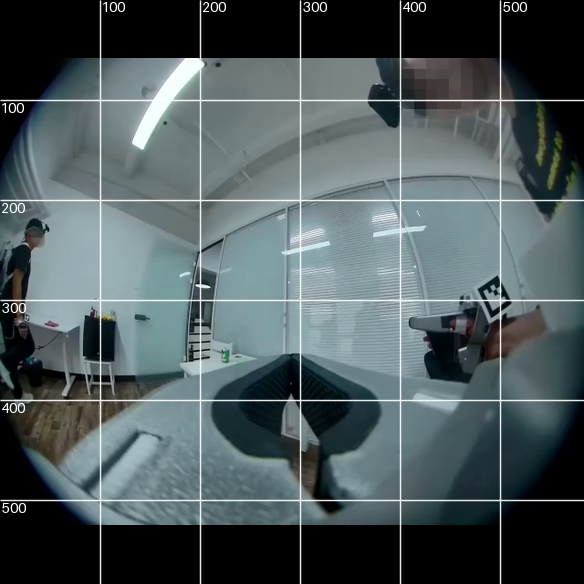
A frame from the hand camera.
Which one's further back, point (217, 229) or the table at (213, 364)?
point (217, 229)

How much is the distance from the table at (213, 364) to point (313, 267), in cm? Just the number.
117

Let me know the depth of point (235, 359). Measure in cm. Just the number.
109

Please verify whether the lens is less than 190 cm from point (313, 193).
yes

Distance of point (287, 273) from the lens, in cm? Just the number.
132

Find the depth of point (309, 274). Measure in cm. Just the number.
122

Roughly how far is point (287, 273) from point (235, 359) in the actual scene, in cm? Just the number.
93

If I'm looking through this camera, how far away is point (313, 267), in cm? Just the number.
121

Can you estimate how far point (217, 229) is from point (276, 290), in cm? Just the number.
181

